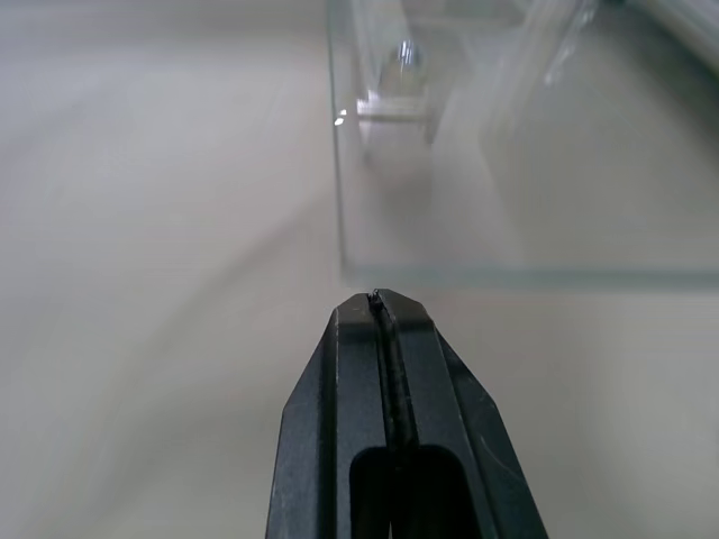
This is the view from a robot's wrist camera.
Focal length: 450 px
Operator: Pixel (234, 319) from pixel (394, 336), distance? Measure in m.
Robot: 0.074
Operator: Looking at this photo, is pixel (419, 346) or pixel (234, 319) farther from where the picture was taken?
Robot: pixel (234, 319)
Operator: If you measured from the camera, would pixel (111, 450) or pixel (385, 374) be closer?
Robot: pixel (385, 374)
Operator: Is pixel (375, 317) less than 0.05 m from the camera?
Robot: No.
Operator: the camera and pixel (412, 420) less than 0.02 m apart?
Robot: No.
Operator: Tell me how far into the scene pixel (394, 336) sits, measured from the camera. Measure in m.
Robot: 0.073
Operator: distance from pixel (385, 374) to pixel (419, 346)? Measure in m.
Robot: 0.007
